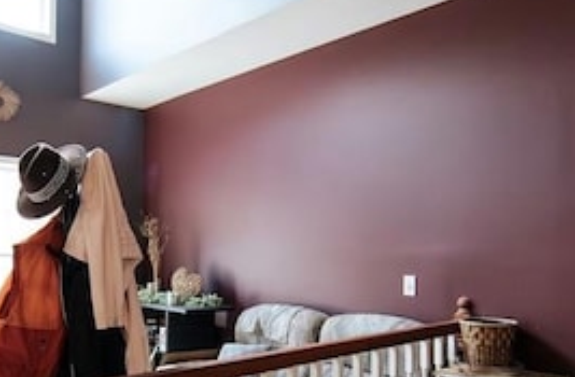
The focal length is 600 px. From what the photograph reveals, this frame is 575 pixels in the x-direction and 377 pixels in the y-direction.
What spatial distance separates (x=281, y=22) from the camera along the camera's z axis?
3719mm

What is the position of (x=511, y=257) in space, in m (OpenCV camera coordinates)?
(1.09, 0.36, 3.16)

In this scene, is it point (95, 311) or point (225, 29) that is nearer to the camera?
point (95, 311)

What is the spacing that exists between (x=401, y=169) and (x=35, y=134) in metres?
3.04

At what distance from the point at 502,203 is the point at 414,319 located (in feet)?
2.63

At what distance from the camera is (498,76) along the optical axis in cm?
330

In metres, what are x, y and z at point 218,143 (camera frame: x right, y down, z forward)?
(-0.58, -0.35, 4.84)

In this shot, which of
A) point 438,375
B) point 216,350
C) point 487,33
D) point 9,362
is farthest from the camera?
point 216,350

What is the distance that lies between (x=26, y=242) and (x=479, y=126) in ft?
7.91

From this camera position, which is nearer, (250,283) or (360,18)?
(360,18)

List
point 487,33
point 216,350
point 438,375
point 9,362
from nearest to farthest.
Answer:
point 9,362 < point 438,375 < point 487,33 < point 216,350

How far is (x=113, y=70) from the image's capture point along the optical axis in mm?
4817

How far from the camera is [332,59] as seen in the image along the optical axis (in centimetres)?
407

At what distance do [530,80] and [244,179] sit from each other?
6.90ft

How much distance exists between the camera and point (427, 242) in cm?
348

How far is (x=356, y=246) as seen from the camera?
381cm

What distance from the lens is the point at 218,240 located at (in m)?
4.78

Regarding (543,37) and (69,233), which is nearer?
(69,233)

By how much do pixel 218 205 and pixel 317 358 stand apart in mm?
2794

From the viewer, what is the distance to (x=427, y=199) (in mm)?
3514

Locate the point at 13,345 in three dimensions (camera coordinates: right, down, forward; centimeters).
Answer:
(-87, 50, 176)

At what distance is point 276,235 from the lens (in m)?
4.32

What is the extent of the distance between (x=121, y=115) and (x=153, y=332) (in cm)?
210
